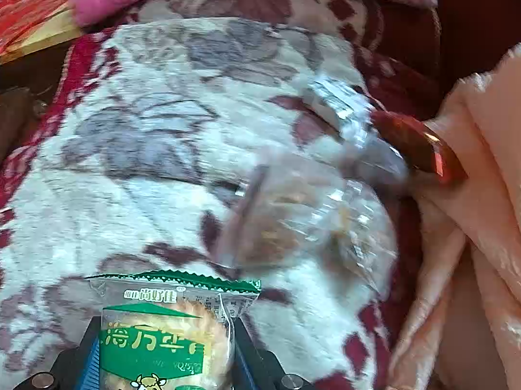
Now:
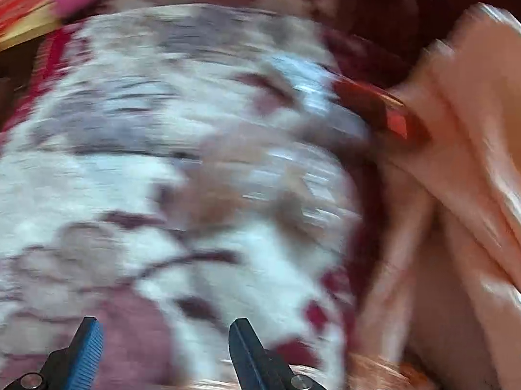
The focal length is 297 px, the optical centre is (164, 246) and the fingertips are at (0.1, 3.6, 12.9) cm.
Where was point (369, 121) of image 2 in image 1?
[407, 156]
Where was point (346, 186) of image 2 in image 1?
[385, 223]
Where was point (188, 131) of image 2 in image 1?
[229, 159]
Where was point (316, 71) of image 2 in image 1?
[354, 97]
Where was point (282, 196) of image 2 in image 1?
[328, 234]
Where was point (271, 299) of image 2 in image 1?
[317, 337]
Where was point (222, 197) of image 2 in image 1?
[269, 233]
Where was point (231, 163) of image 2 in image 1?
[277, 197]
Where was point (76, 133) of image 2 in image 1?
[111, 154]
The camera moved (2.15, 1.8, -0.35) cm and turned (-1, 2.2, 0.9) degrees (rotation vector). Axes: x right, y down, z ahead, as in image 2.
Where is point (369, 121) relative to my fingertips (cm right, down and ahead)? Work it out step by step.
Same point in image 1: (407, 156)
Lens distortion: too large to triangulate
Depth by eye ~ 14.3 cm
Right of the camera ~ 13.1 cm
Down from the camera ~ -8.0 cm
From the fingertips = (right, down, depth) - fingertips = (13.1, -8.0, 14.3) - (0.1, 3.6, 12.9) = (13.0, -11.6, 1.4) cm
Between the fingers? no
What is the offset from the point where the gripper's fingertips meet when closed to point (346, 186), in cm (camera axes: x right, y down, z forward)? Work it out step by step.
Same point in image 1: (385, 223)
Lens distortion: too large to triangulate
Depth by eye ~ 15.2 cm
Right of the camera ~ 11.0 cm
Down from the camera ~ -3.7 cm
From the fingertips = (right, down, depth) - fingertips = (11.0, -3.7, 15.2) - (0.1, 3.6, 12.9) = (10.9, -7.3, 2.3) cm
Between the fingers? no
